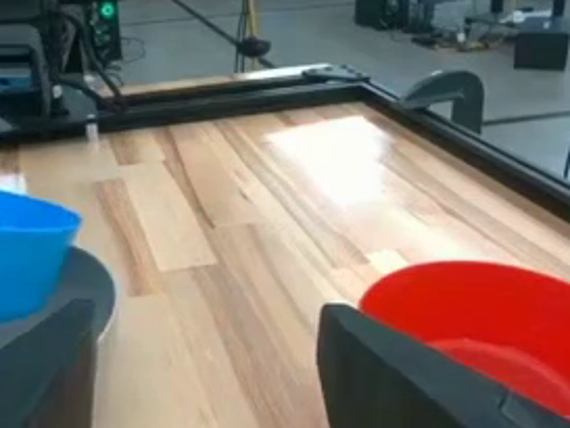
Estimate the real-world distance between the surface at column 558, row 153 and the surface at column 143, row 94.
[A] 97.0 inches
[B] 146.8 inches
A

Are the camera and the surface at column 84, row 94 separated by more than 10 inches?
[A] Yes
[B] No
A

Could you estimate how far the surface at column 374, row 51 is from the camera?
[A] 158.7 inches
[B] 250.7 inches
A

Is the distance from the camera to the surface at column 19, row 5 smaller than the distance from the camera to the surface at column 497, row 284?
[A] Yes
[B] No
B

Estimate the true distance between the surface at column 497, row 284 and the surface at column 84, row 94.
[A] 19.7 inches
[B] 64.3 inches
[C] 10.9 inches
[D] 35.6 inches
A

